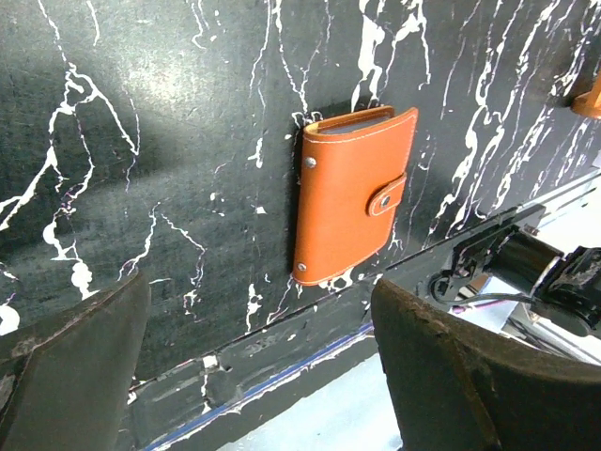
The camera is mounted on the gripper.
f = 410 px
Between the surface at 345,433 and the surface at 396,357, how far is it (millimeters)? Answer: approx 371 mm
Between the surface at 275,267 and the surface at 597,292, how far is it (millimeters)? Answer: approx 339 mm
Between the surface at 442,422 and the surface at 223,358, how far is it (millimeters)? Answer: approx 207 mm
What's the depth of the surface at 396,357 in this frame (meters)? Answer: Depth: 0.120 m.
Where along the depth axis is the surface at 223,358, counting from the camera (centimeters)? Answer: The camera is 27.3 cm from the surface at 223,358.
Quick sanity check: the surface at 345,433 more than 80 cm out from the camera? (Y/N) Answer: N
